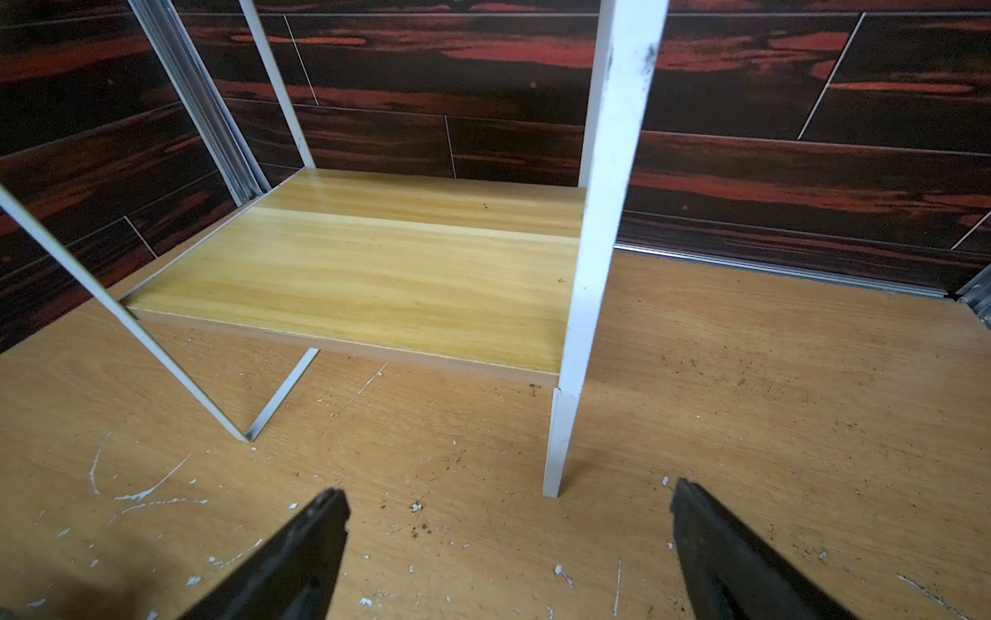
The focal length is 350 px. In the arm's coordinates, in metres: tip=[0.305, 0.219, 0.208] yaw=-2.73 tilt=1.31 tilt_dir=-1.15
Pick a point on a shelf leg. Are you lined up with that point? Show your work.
Shelf leg: at (621, 106)
Going straight down, the gripper lands: below the picture
Gap right in the picture ≈ 0.033 m
Gap up in the picture ≈ 0.066 m
Picture right, in the arm's axes = (cos(yaw), sin(yaw)) = (cos(-2.73), sin(-2.73)) = (-0.916, -0.400)
Picture up, in the arm's axes = (-sin(yaw), cos(yaw)) = (0.400, -0.916)
Move = gap right · picture right + gap up · picture up = 0.033 · (-0.916, -0.400) + 0.066 · (0.400, -0.916) = (-0.004, -0.074) m
Goal = tip + move = (0.305, 0.219) + (-0.004, -0.074) = (0.301, 0.145) m
Distance to move = √((-0.004)² + (-0.074)²) = 0.074 m
Lined up (within 0.02 m)? 0.074 ≥ 0.02, so no
